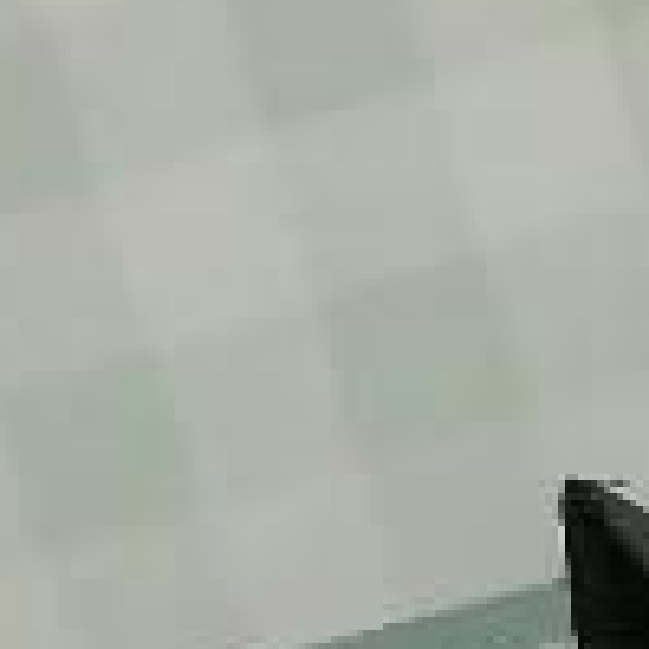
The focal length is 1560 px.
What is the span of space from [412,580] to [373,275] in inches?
2.80

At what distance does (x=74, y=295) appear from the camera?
353mm

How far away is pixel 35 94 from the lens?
346 millimetres

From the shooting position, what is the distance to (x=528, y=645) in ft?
1.185

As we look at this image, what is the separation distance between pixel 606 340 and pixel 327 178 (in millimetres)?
72

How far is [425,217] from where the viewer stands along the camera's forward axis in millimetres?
347

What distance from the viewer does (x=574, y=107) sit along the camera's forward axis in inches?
13.43

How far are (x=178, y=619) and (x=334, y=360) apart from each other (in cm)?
7.2

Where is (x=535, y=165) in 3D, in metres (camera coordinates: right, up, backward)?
(0.046, 0.035, -0.344)

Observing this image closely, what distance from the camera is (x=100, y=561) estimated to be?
1.192ft

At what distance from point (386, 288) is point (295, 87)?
0.161 ft

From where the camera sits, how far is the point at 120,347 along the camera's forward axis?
0.355 metres

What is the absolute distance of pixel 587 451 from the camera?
0.353 m

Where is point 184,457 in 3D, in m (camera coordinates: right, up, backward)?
(-0.032, -0.031, -0.358)

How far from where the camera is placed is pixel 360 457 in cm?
35.6

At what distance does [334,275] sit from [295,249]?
0.010 meters

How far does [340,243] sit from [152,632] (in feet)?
0.334

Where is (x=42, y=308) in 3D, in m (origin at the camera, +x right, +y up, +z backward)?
(-0.064, 0.004, -0.354)
